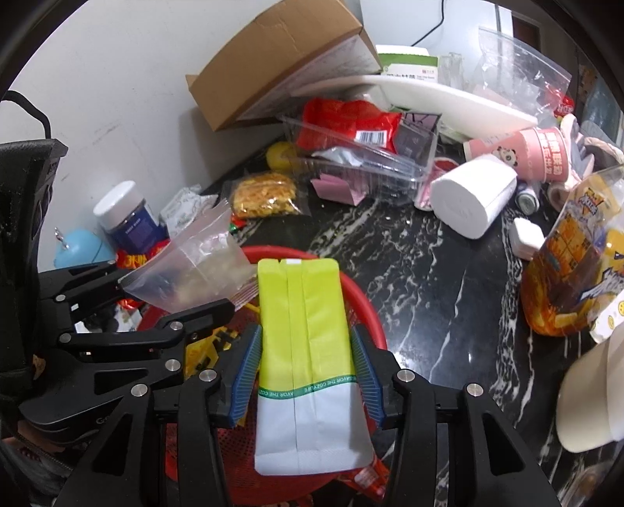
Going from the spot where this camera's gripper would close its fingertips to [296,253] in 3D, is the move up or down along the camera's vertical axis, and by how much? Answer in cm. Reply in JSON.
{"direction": "up", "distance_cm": 4.6}

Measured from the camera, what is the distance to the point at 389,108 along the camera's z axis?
0.329 m

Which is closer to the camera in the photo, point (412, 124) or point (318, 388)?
point (318, 388)

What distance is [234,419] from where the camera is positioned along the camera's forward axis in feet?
0.200

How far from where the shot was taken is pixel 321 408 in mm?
91

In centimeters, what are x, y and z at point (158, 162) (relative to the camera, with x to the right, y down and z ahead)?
(-23.5, -16.5, 30.1)

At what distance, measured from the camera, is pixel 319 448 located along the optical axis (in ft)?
0.259

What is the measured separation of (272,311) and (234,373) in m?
0.047

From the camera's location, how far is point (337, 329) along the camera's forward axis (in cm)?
11.3

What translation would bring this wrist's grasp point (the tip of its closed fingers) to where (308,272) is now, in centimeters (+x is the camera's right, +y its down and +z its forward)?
(0.0, -3.3, 0.2)

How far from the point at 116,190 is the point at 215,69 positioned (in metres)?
0.205

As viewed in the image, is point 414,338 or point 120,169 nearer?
point 414,338

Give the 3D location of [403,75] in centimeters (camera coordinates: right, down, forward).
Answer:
(19.2, -38.2, 33.9)

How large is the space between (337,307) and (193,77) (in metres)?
0.381

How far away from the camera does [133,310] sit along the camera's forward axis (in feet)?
0.745

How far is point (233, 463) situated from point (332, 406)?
11.0 centimetres

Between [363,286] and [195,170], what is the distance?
34.9 cm

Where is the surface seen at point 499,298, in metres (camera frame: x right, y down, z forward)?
(0.187, 0.032, 0.177)

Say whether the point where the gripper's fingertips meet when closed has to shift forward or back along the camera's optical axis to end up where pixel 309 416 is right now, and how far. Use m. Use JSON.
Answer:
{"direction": "back", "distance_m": 0.041}

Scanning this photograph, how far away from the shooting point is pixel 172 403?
6.2 cm

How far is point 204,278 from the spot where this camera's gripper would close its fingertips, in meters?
0.070

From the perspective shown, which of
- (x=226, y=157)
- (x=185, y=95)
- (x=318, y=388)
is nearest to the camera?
(x=318, y=388)

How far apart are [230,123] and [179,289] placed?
0.255 meters

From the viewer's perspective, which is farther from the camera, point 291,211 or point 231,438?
point 291,211

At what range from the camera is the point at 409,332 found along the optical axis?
0.180 metres

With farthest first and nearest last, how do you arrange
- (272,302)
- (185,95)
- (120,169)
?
1. (185,95)
2. (120,169)
3. (272,302)

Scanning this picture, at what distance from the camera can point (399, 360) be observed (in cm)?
16.6
